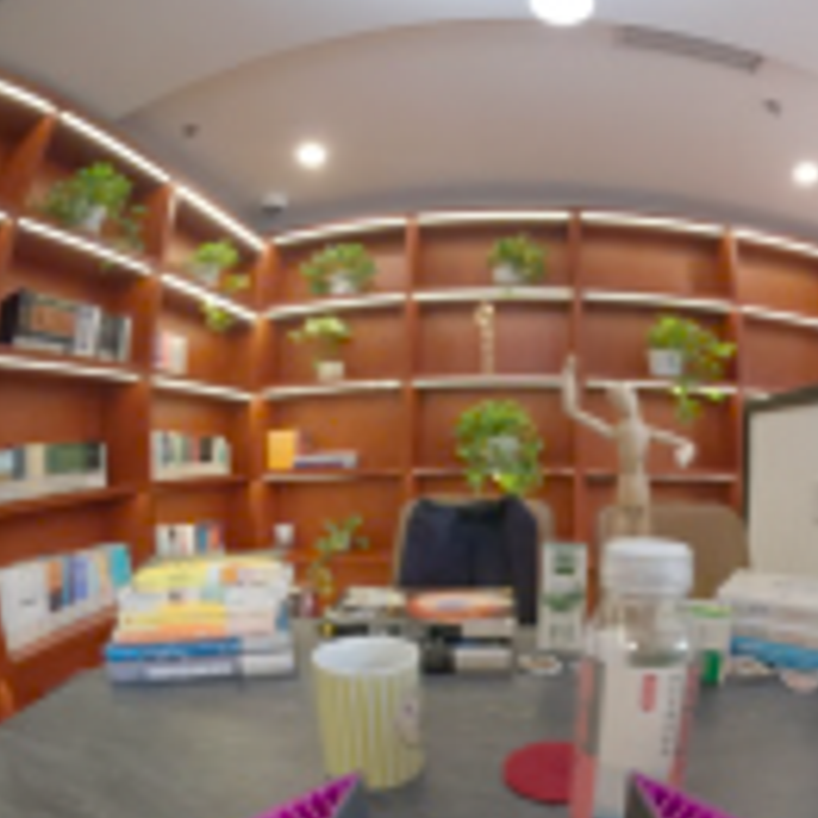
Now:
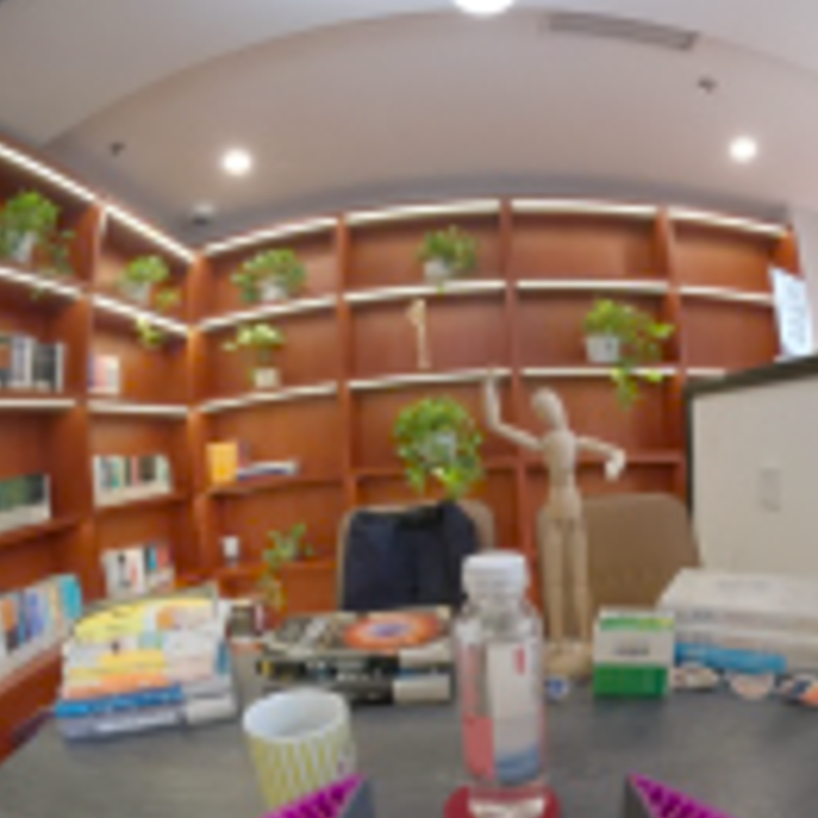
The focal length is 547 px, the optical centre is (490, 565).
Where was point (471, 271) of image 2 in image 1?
[539, 279]
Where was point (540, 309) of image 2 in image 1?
[605, 320]
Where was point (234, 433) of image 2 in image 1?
[295, 422]
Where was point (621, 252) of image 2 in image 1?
[686, 270]
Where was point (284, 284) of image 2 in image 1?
[353, 278]
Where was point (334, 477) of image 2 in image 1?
[392, 472]
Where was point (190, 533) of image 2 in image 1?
[245, 516]
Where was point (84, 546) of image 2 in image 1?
[137, 517]
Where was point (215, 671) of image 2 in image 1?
[275, 627]
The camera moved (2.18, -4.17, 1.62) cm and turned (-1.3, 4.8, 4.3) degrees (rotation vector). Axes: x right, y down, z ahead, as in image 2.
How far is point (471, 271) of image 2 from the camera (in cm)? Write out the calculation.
Match in image 1: (539, 279)
Lens distortion: too large to triangulate
Estimated depth ≈ 237.6 cm
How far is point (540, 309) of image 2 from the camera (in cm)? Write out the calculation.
Match in image 1: (605, 320)
Lens distortion: too large to triangulate
Estimated depth ≈ 249.9 cm
